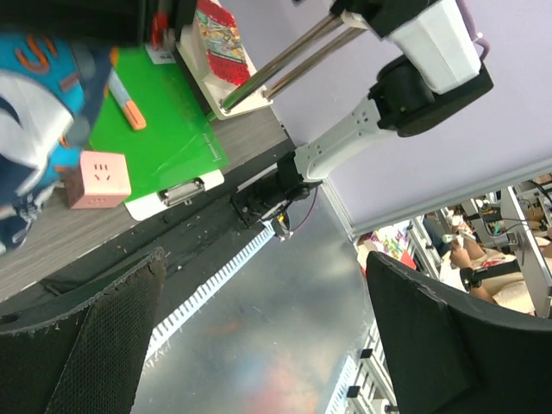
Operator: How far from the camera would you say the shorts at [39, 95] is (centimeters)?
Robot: Depth: 18.5 centimeters.
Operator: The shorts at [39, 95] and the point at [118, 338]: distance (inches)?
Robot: Looks like 6.2 inches.
